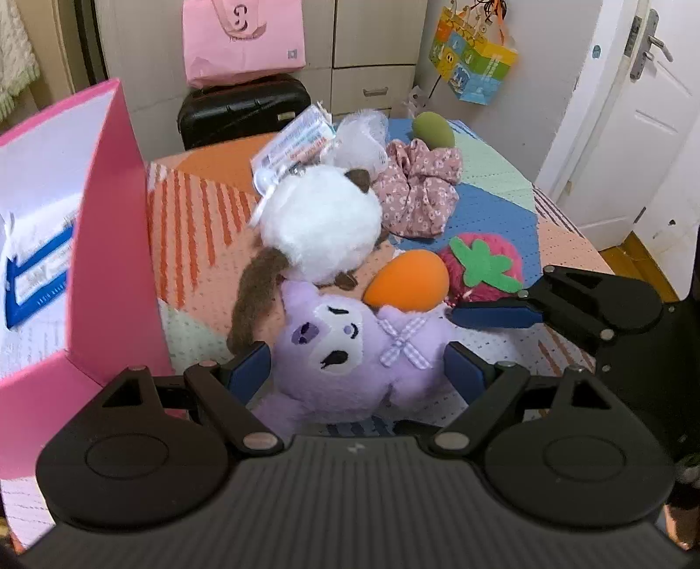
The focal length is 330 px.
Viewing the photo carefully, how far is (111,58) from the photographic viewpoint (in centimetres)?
56.2

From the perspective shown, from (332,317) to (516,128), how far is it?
2.781 feet

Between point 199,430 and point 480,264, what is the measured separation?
188mm

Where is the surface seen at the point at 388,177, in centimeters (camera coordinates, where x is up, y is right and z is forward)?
(7.7, 2.9, 26.2)

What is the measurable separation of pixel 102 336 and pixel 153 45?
0.945 metres

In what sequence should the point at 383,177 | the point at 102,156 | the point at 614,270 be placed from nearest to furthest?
the point at 102,156 → the point at 383,177 → the point at 614,270

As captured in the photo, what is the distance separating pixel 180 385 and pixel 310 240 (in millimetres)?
108

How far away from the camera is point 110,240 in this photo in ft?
0.417

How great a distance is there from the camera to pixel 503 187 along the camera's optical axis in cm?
32.1

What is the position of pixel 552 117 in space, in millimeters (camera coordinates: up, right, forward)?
(373, 487, 628)

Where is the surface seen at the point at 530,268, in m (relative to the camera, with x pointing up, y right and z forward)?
(0.001, 0.150, 0.249)

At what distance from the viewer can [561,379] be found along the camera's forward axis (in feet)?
0.269

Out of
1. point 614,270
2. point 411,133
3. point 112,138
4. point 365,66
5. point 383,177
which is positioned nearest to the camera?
point 112,138

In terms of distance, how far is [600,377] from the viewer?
0.112 metres

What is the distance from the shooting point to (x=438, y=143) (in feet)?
1.099

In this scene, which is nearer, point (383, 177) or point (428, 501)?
point (428, 501)

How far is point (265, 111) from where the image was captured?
0.736m

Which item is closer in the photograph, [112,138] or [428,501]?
[428,501]

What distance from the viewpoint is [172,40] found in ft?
2.053

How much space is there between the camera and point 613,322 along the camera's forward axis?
0.128 metres

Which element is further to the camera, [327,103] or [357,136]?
[327,103]

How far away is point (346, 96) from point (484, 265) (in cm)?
105.1

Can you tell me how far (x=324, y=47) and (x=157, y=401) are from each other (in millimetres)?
1087
